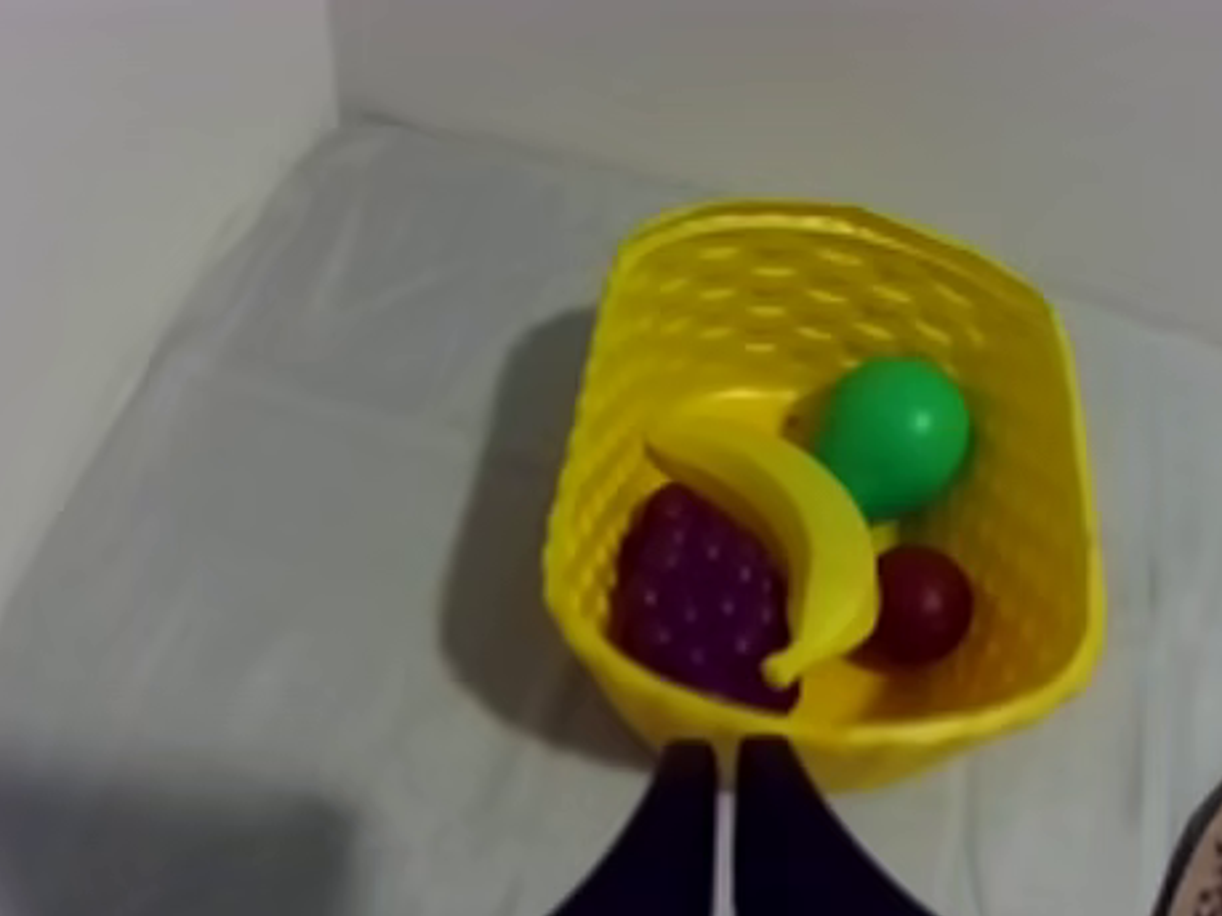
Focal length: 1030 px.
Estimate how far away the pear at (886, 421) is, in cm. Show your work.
Physical size ≈ 7.2 cm
Opposite edges: (845, 373), (948, 492)
Size in the image = √((948 − 845)² + (492 − 373)²) = 157 px
Distance from the camera = focal length × physical size / size in the image = 1030 × 7.2 / 157 = 47.2 cm
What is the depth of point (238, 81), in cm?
51.3
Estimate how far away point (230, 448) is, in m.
0.483
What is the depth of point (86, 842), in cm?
36.5
